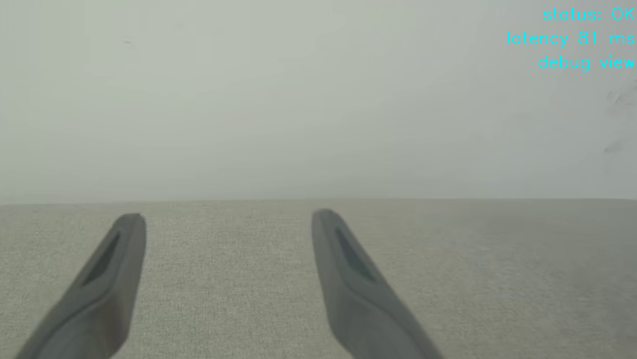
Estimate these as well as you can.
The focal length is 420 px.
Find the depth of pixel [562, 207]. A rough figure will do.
59 centimeters
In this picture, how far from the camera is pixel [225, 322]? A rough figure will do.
31 centimeters
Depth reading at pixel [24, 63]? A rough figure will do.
54 centimeters
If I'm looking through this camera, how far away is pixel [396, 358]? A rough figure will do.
7 centimeters
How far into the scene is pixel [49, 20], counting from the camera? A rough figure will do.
53 centimeters
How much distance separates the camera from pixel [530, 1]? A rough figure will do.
69 centimeters
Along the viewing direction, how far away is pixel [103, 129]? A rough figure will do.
61 centimeters
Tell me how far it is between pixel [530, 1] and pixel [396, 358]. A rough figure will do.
76 centimeters
